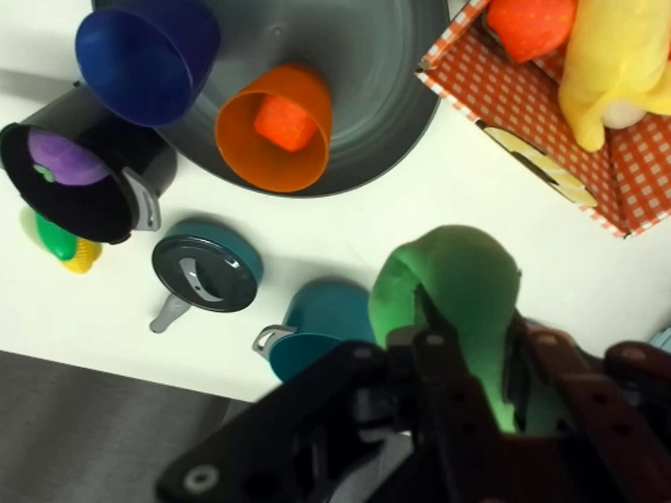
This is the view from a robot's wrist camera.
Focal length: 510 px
pixel (x=40, y=71) camera range = 46.2 cm
depth to the pear at (x=463, y=268) = 15.1 cm
pixel (x=419, y=173)-pixel (x=303, y=395) closer to camera = pixel (x=303, y=395)
